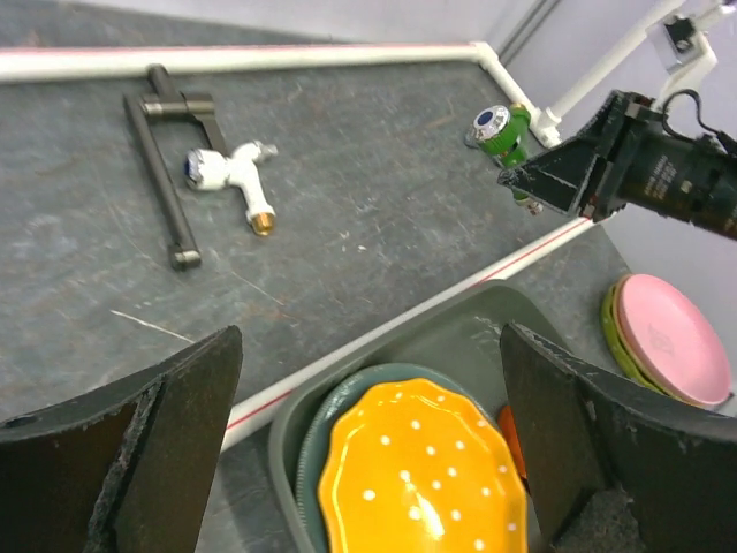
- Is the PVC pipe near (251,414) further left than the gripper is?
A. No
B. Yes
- B
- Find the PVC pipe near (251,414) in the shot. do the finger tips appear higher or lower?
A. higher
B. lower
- A
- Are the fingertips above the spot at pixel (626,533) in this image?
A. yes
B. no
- A
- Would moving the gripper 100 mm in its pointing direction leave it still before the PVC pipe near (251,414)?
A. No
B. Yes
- A
